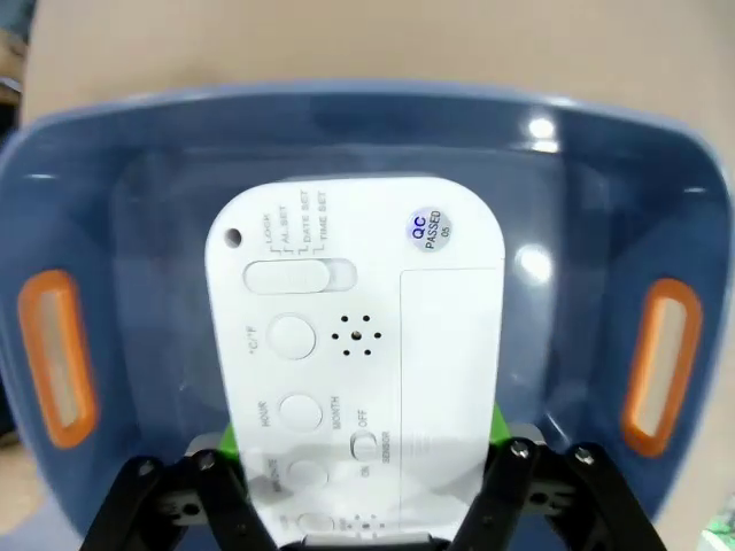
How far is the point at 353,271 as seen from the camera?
0.092 meters

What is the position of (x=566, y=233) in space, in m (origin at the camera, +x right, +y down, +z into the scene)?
(0.102, -0.025, 0.196)

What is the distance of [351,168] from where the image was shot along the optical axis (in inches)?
7.43

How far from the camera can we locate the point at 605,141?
0.131 meters

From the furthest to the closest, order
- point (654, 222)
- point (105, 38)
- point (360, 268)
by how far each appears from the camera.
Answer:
point (105, 38) > point (654, 222) > point (360, 268)

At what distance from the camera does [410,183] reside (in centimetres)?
8.8

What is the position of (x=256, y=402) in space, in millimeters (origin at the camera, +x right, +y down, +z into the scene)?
(-28, 30, 99)

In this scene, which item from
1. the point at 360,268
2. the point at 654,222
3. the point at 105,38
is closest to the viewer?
the point at 360,268

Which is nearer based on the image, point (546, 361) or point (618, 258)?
point (618, 258)

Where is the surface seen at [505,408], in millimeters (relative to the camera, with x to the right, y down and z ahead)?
(77, 70, 216)

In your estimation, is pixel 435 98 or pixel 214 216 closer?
pixel 435 98

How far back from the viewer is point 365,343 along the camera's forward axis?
3.76 inches

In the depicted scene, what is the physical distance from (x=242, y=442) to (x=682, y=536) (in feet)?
1.454

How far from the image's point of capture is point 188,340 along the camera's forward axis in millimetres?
204

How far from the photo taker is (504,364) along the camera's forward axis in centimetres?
21.0

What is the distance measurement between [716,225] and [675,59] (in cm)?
14.8

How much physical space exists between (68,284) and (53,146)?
0.217ft

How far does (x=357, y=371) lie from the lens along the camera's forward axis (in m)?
0.097

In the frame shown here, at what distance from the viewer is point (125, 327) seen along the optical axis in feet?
0.655

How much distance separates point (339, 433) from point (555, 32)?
0.719 feet

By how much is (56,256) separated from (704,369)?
27.5 centimetres

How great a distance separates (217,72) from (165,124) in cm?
7.9

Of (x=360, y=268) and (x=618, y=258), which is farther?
(x=618, y=258)
